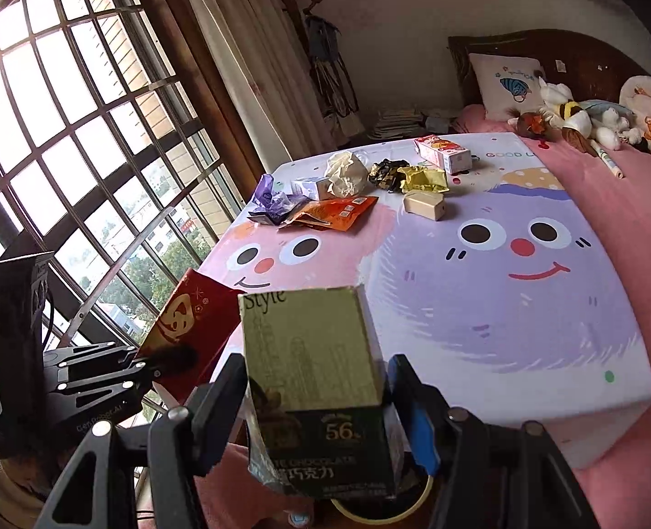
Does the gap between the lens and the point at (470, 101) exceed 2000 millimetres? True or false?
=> False.
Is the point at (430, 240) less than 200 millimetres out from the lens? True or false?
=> False.
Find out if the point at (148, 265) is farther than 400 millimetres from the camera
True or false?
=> True.
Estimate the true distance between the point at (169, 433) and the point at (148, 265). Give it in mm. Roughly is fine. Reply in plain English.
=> The direct distance between the point at (169, 433) and the point at (148, 265) works out to 767 millimetres.
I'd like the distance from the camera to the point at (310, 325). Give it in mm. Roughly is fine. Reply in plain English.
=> The point at (310, 325) is at a depth of 101 millimetres.
